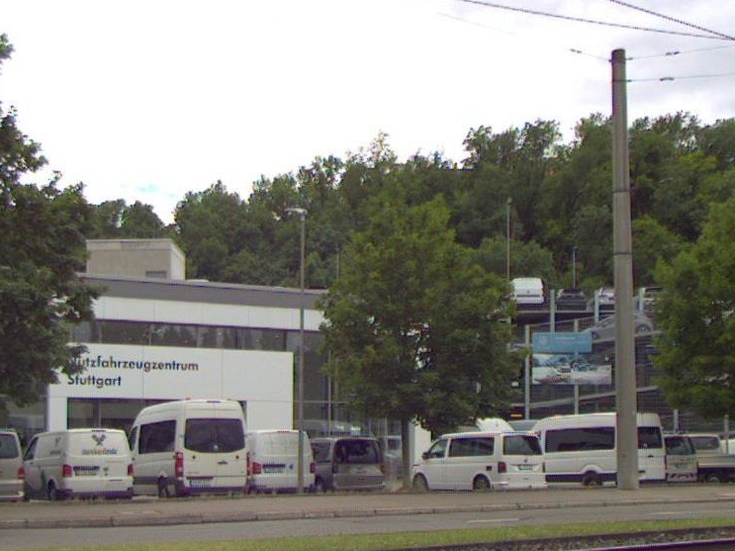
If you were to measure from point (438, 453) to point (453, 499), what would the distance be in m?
10.2

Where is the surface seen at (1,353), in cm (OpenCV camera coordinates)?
(-706, 140, 1809)

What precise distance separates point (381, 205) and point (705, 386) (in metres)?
12.0

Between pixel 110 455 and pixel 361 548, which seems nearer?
pixel 361 548

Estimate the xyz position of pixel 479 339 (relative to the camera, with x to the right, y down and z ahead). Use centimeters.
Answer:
(275, 159, 2497)

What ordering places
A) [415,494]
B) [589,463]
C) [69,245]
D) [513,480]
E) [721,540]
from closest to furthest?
1. [721,540]
2. [69,245]
3. [415,494]
4. [513,480]
5. [589,463]

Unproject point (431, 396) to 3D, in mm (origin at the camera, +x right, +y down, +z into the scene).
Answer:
(1494, 2762, 23352)

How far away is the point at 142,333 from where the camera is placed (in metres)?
34.3

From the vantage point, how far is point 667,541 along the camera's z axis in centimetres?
1154

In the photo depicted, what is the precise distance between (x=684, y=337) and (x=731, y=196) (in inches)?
193

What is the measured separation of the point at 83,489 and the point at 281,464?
533 centimetres

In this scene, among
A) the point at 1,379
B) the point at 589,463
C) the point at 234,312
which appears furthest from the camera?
the point at 234,312

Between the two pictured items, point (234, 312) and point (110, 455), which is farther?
point (234, 312)

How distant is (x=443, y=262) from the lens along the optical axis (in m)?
24.1

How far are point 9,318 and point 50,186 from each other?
8.70ft

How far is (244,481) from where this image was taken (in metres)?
23.1

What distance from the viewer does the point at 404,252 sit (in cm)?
2414

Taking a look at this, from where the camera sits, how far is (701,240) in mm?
31628

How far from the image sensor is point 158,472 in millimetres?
23911

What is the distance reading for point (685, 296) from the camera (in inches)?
1219

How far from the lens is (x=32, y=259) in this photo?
20014mm

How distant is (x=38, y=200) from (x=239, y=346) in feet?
58.9

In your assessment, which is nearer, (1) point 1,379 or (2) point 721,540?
(2) point 721,540
